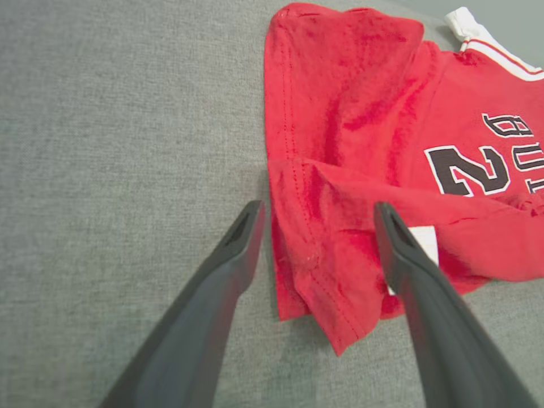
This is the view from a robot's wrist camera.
[request] Going by depth from the camera, is the point at (336, 52) the nearer one relative to the point at (25, 56)? Return a boolean.
[reply] False
[request] Of the two, the point at (169, 173) and the point at (355, 56), which one is farther back? Answer in a sentence.
[reply] Given the point at (169, 173) and the point at (355, 56), the farther one from the lens is the point at (355, 56).
[request] Is the point at (154, 176) nearer to the point the photo was taken from than the point at (422, 178)? Return a boolean.
[reply] True
